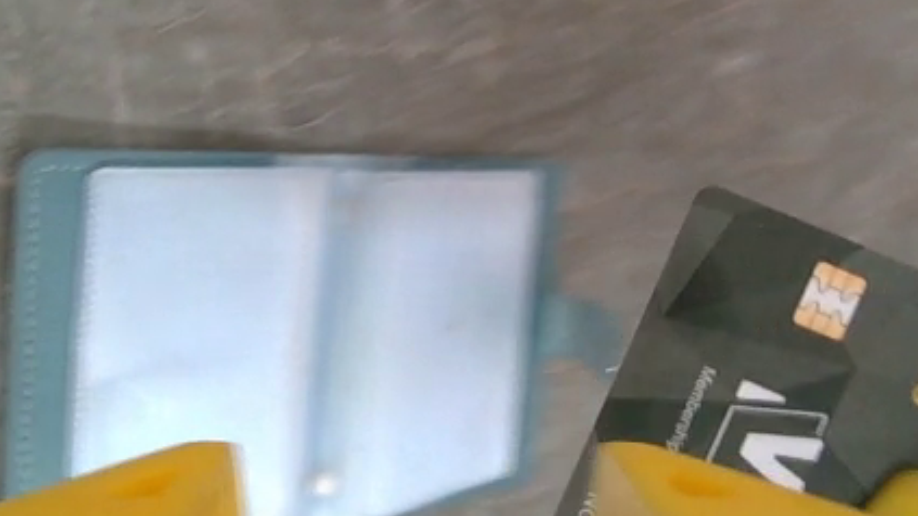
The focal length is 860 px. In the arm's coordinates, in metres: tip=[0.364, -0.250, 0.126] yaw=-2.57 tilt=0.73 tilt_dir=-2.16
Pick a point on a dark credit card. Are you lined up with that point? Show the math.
Dark credit card: at (806, 363)
Going straight down, the gripper lands at: (91, 269)
Offset right in the image ≈ 0.078 m
Offset up in the image ≈ -0.006 m
Image right, in the arm's axes = (cos(yaw), sin(yaw)) = (cos(-2.57), sin(-2.57)) = (-0.841, -0.541)
Image up, in the arm's axes = (-sin(yaw), cos(yaw)) = (0.541, -0.841)
Move = offset right × image right + offset up × image up = 0.078 × (-0.841, -0.541) + (-0.006) × (0.541, -0.841) = (-0.069, -0.037) m
New position = tip + move = (0.364, -0.250) + (-0.069, -0.037) = (0.295, -0.287) m
Length of the move = √((-0.069)² + (-0.037)²) = 0.078 m
Lined up (within 0.02 m)? 0.078 ≥ 0.02, so no
